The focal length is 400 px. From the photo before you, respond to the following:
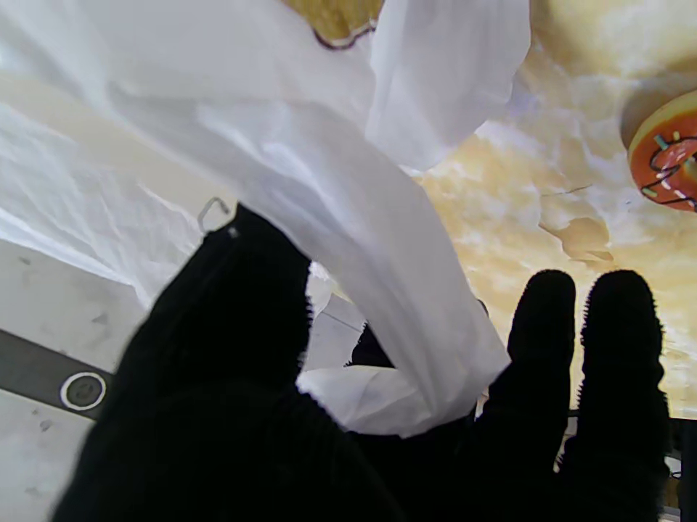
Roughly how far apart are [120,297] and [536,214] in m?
0.36

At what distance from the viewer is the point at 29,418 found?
13.04 inches

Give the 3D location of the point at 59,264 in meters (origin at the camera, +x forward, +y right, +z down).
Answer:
(0.360, -0.245, 0.003)

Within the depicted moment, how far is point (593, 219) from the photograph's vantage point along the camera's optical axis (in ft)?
0.61

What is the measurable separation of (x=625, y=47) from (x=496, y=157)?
6.6cm

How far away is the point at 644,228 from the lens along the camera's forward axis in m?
0.18

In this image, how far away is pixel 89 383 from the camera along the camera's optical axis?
0.35 m

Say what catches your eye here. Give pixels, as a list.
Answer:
- bag [388,239]

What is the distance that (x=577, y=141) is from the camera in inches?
6.06

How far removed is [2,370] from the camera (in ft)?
1.08

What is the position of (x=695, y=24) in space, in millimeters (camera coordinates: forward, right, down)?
(106, 101, -69)

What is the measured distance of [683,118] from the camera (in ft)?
0.38

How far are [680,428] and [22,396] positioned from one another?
118.3cm

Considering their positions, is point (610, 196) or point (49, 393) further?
point (49, 393)

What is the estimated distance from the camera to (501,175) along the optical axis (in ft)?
0.61

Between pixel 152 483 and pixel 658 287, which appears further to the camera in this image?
pixel 658 287

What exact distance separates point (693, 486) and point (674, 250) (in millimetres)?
976

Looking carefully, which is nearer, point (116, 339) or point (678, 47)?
point (678, 47)
